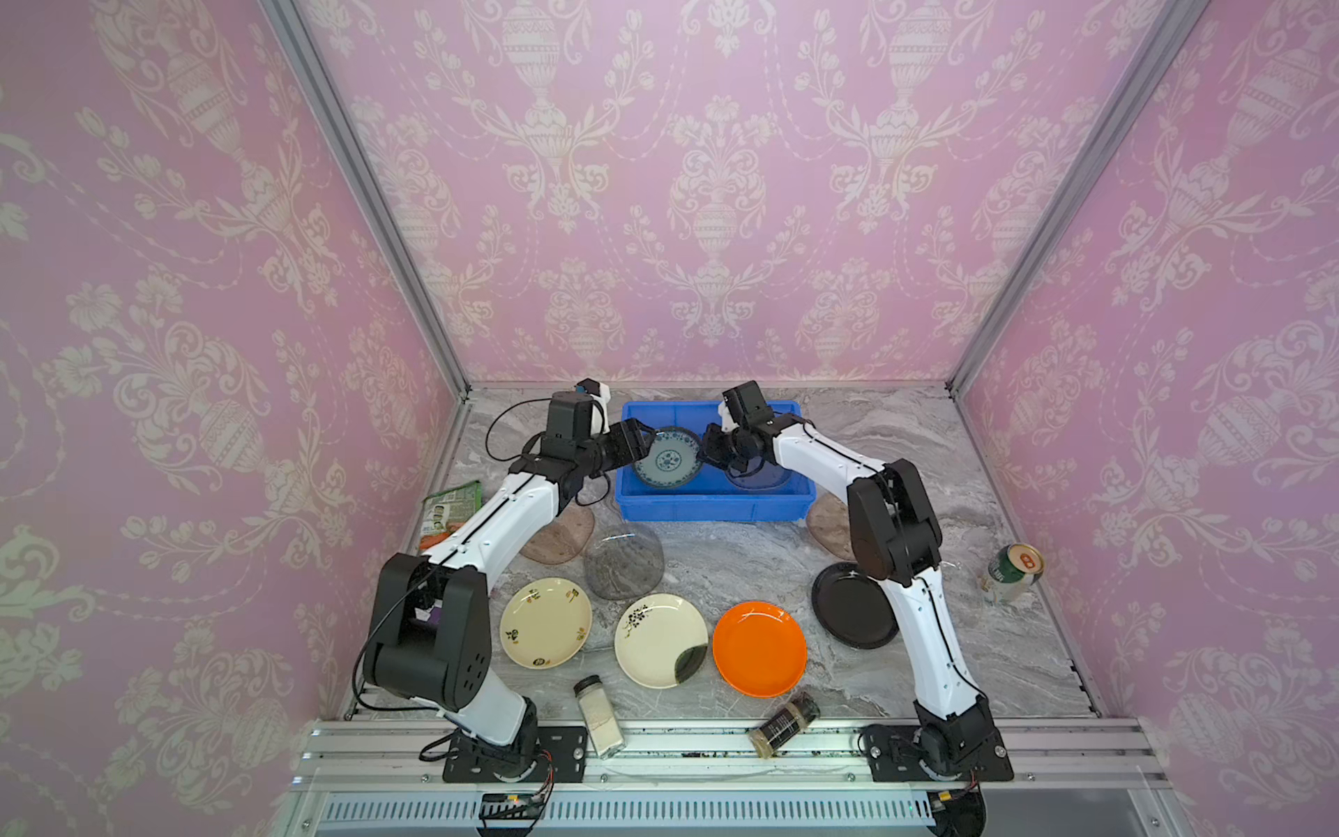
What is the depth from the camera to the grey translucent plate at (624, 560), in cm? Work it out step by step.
Real span ≈ 14.8 cm
Edges: (584, 560), (665, 560)
Span in the image = 665 - 584 = 81 px
Focal length ≈ 520 px
Distance from the camera = focal length · real span / span in the image = 520 · 14.8 / 81 = 95.0 cm
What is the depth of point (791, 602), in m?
0.903
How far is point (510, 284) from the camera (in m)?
1.064
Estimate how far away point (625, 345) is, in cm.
118.5
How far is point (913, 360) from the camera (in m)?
1.228
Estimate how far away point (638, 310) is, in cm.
110.8
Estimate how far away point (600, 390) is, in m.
0.828
